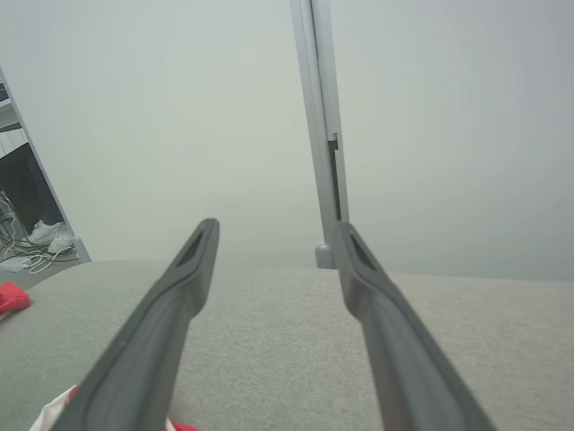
- Work out how far the surface at 301,211 is from the camera's viewpoint. Use cm. Roughly is fine. Leave out the unit.
= 70
- Need the closer of the surface at 326,246 and the surface at 437,63 to the camera.
= surface at 437,63
- Depth to the surface at 97,25, please. Use cm. Roughly is fine. Leave out the unit.
= 68
- Tell me how far into the scene the surface at 202,374 sits, measured from the camera. Use cm. Roughly is fine. Leave out the unit.
= 27
- Distance of the surface at 126,107 from the lens (cm)? Roughly is fine. Leave out the unit.
= 76
